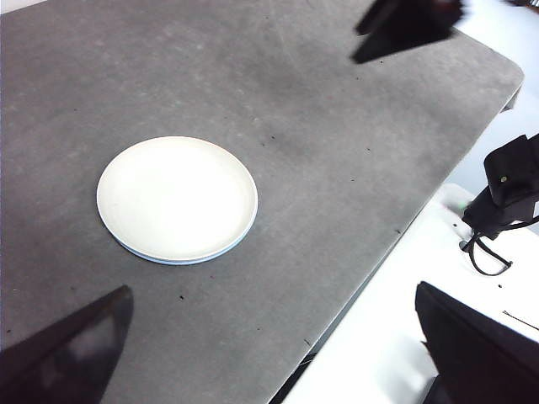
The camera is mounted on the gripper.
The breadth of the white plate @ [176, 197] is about 0.210 meters.
